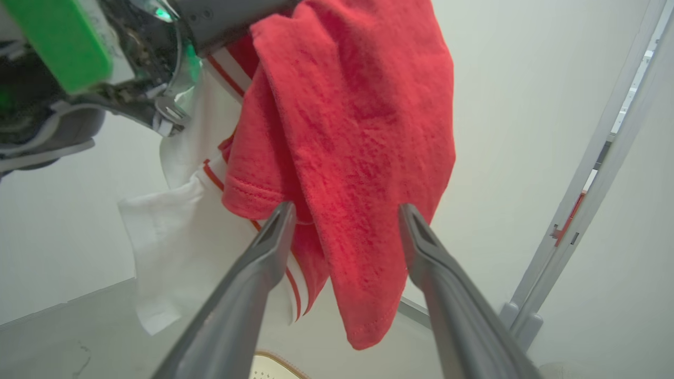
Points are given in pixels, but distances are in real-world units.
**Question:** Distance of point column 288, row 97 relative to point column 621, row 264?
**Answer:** About 90.8 centimeters

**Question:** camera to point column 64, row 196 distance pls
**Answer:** About 51.1 centimeters

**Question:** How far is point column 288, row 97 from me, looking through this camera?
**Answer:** About 11.7 centimeters

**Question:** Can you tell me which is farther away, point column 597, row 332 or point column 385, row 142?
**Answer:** Point column 597, row 332

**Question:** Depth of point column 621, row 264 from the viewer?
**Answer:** About 60.4 centimeters

